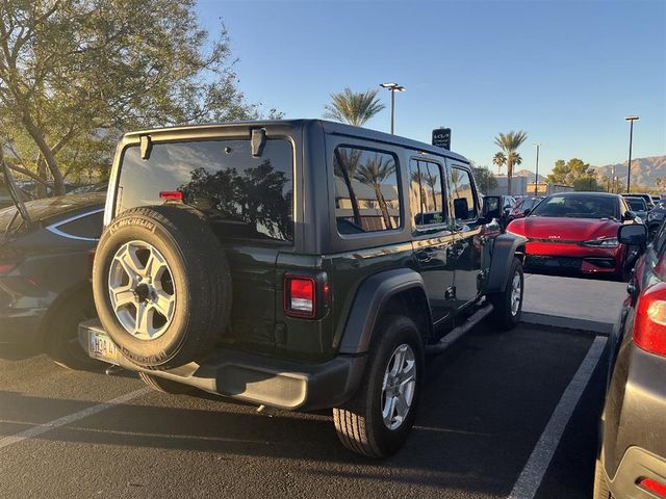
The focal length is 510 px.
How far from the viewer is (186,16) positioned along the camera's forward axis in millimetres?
12453

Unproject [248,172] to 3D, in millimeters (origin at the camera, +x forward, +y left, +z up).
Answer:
(2926, 484, 442)

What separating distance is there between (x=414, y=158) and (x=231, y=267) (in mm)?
1682

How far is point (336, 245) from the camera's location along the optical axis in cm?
276

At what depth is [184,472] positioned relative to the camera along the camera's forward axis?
9.76ft

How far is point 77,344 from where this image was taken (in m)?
4.43

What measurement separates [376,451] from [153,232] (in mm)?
1776

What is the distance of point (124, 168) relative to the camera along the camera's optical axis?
3.52 m

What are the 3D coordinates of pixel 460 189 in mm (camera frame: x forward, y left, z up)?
(4707, -1169, 549)

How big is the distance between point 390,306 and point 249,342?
2.99ft

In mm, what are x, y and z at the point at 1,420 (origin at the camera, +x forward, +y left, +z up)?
(3605, 2329, -1203)

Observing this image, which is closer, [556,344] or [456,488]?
[456,488]

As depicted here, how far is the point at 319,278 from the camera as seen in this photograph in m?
2.62

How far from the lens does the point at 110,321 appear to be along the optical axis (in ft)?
9.80

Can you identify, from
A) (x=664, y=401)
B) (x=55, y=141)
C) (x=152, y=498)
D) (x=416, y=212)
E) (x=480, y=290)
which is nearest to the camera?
(x=664, y=401)

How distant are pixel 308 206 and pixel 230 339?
2.97 ft

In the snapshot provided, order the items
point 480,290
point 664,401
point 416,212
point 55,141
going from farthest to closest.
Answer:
1. point 55,141
2. point 480,290
3. point 416,212
4. point 664,401

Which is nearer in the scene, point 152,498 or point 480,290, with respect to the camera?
point 152,498

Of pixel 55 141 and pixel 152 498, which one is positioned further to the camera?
pixel 55 141

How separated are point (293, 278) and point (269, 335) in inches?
14.7

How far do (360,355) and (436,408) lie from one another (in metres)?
1.40

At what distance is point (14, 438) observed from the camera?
3.36 metres

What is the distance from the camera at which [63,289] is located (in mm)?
4176
